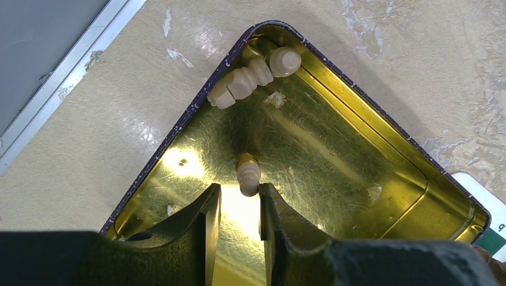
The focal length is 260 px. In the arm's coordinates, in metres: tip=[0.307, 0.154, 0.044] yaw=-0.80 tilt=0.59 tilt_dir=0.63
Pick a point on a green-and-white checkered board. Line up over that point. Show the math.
Green-and-white checkered board: pixel (492, 241)
Going straight down, the gripper lands at: (243, 188)
Gap right in the picture ≈ 0.212 m
Gap up in the picture ≈ -0.068 m
Picture right, in the arm's axes = (cos(yaw), sin(yaw)) = (cos(-0.80), sin(-0.80)) = (0.697, -0.717)
Picture up, in the arm's axes = (-sin(yaw), cos(yaw)) = (0.717, 0.697)
Move = gap right · picture right + gap up · picture up = 0.212 · (0.697, -0.717) + (-0.068) · (0.717, 0.697) = (0.099, -0.199) m
Goal = tip + move = (0.307, 0.154) + (0.099, -0.199) = (0.406, -0.045) m
Distance to move = √(0.099² + (-0.199)²) = 0.222 m
Lined up before moving (within 0.02 m)? 0.222 ≥ 0.02, so no
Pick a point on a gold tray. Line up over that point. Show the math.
Gold tray: pixel (350, 171)
Going straight down, the gripper lands at: (243, 188)
Gap right in the picture ≈ 0.077 m
Gap up in the picture ≈ 0.000 m
Picture right, in the arm's axes = (cos(yaw), sin(yaw)) = (cos(-0.80), sin(-0.80)) = (0.697, -0.717)
Picture up, in the arm's axes = (-sin(yaw), cos(yaw)) = (0.717, 0.697)
Move = gap right · picture right + gap up · picture up = 0.077 · (0.697, -0.717) + 0.000 · (0.717, 0.697) = (0.054, -0.055) m
Goal = tip + move = (0.307, 0.154) + (0.054, -0.055) = (0.361, 0.099) m
Distance to move = √(0.054² + (-0.055)²) = 0.077 m
Lined up before moving (within 0.02 m)? 0.077 ≥ 0.02, so no
